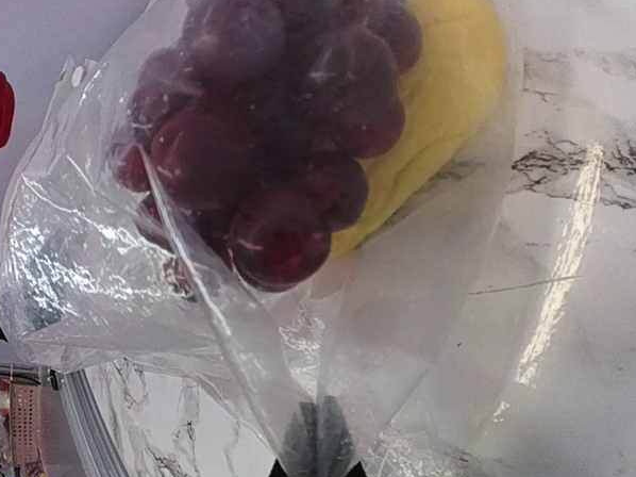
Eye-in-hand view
Q: Quick sanity check: point [124, 411] more than 6 in out from the camera?
A: Yes.
Q: From the camera, how far is point [621, 181]? Round it.
A: 3 in.
Q: So is point [455, 351] further from the camera than 1.8 in, would you say?
A: Yes.
Q: Of point [389, 428] and point [55, 391], which has the smaller depth?
A: Point [389, 428].
Q: how far apart point [55, 391] and point [621, 181]
Round it.
A: 30 in.
Q: Check whether the distance from the camera to point [528, 137] exceeds 2 in.
A: Yes.
Q: Tell me the distance between point [455, 351] and point [528, 137]. Round it.
A: 3 in.
